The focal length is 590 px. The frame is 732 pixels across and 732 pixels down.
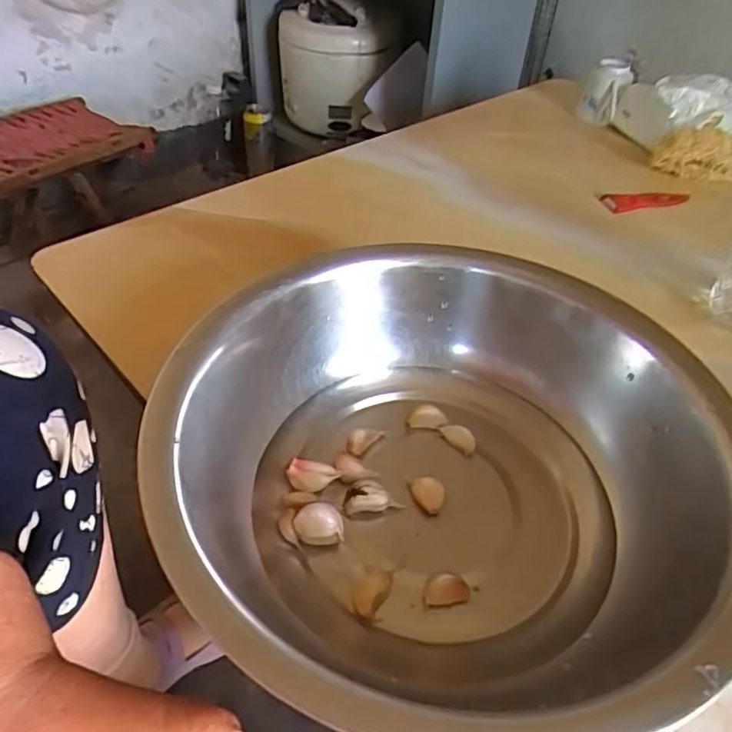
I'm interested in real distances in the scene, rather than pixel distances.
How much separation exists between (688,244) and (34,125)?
964mm

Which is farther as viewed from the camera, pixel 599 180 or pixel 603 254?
pixel 599 180

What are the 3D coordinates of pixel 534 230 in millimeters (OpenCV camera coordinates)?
(166, -133, 581)

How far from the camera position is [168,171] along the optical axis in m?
1.263

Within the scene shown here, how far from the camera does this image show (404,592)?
304 millimetres

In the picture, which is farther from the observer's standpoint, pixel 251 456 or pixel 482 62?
pixel 482 62

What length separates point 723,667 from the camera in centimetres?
20.9

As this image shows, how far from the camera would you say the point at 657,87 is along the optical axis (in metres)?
0.679

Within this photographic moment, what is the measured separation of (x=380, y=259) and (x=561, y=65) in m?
0.966

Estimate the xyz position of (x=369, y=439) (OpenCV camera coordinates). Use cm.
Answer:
(0.2, 4.6, 36.7)

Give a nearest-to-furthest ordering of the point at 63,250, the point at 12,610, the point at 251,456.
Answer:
the point at 12,610 → the point at 251,456 → the point at 63,250

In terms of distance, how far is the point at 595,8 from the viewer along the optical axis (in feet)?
3.435

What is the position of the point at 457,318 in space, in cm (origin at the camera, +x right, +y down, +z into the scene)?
(6.1, -3.2, 39.7)

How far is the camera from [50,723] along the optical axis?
0.187 m

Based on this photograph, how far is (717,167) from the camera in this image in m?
0.644

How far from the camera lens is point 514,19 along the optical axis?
41.52 inches

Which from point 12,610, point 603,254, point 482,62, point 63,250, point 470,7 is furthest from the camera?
point 482,62

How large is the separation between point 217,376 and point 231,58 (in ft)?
3.672

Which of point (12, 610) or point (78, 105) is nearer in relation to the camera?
point (12, 610)

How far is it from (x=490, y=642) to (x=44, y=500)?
252 millimetres

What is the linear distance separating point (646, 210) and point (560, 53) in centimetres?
67.2

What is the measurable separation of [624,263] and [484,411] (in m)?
0.271

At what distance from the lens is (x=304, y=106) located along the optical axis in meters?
1.223
